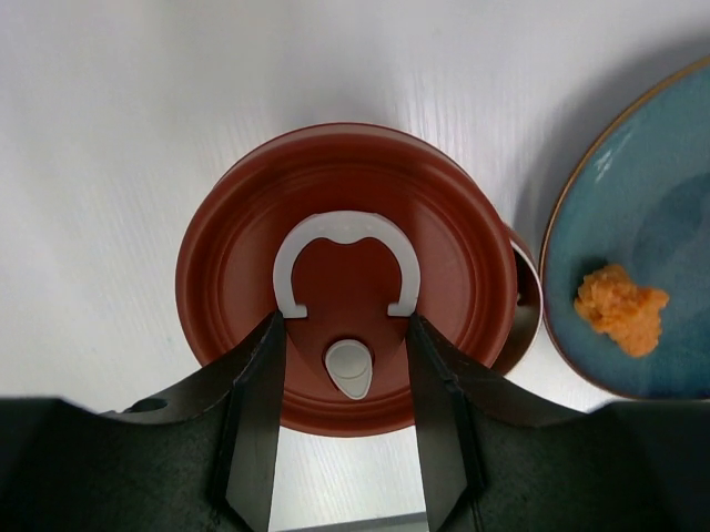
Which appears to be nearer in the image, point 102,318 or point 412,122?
point 412,122

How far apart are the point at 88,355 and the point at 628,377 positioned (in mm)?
358

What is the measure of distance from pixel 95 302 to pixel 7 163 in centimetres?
9.2

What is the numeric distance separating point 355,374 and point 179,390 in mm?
76

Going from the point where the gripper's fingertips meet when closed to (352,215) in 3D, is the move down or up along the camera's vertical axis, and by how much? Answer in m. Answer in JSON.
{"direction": "up", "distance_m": 0.035}

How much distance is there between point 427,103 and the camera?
0.758ft

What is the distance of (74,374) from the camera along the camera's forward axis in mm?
294

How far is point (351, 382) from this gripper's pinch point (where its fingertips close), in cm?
2.0

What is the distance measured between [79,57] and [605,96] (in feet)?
0.907

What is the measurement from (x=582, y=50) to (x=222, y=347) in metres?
0.228

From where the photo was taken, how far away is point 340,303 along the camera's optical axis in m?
0.142

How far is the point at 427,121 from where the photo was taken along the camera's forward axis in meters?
0.235

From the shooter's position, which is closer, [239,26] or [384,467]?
[239,26]

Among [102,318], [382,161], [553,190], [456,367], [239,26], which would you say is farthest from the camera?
[102,318]

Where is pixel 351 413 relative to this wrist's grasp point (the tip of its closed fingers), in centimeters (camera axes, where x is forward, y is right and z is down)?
(1.6, 0.0, 3.6)

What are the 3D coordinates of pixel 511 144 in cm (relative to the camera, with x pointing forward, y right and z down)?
(24.1, 8.7, -7.0)

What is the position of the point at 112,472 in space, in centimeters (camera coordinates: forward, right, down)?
(4.6, -2.6, 2.2)

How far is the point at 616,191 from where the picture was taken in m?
0.240

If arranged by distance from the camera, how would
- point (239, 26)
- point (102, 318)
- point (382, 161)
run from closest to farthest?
point (382, 161) → point (239, 26) → point (102, 318)

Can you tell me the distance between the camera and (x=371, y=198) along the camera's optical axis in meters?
0.131

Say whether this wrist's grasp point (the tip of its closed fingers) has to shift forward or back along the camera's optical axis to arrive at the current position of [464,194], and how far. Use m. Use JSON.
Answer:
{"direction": "back", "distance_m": 0.019}

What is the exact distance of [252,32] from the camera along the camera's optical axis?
0.215 meters

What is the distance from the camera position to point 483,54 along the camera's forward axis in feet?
0.729

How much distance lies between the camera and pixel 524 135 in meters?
0.239

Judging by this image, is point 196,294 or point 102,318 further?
point 102,318

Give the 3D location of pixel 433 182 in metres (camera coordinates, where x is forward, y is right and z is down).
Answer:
(0.128, 0.023, -0.026)

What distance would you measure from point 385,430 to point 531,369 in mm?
173
